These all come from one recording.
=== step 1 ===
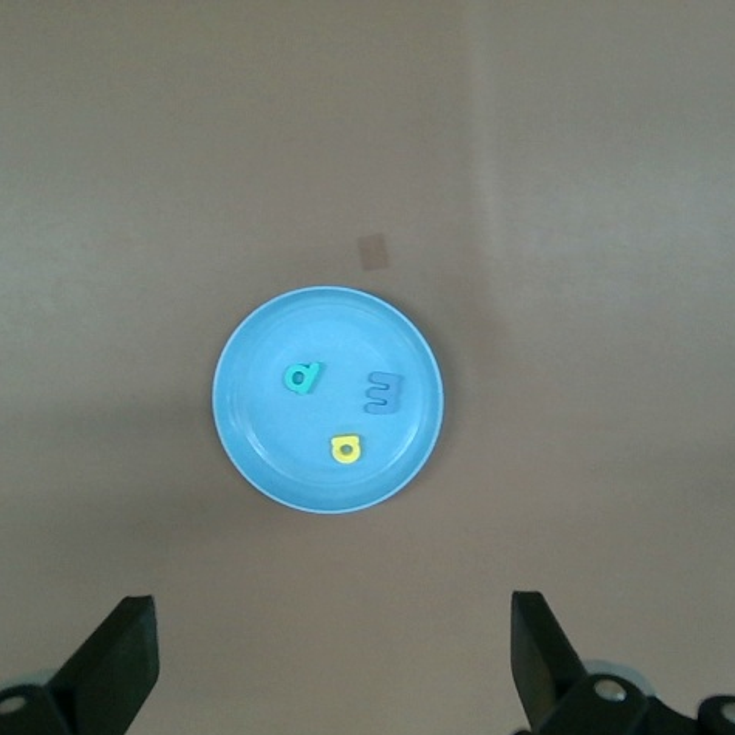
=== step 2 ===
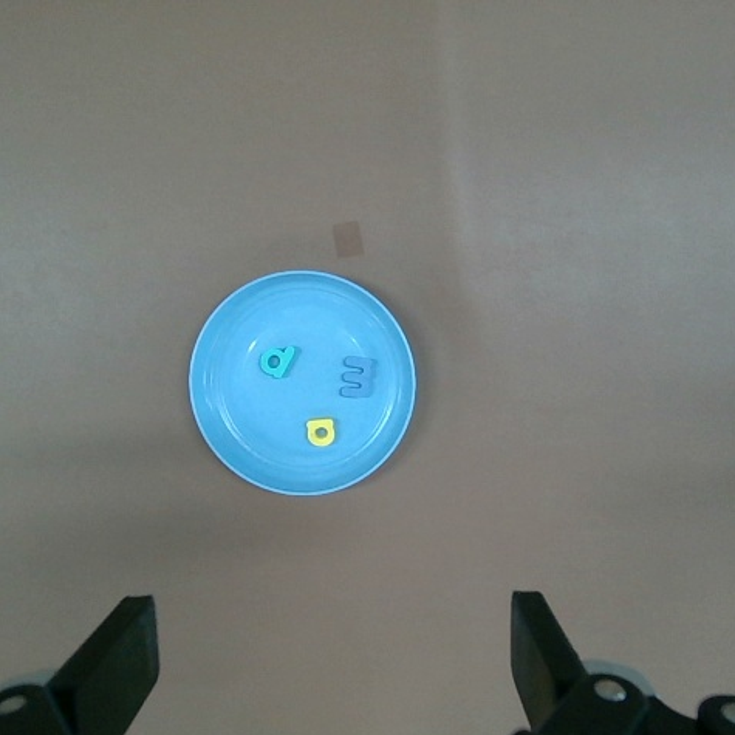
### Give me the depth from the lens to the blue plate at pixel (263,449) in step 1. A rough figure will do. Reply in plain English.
I'd say 539 millimetres.

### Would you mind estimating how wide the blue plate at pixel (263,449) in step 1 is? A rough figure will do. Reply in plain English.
Around 199 millimetres across.

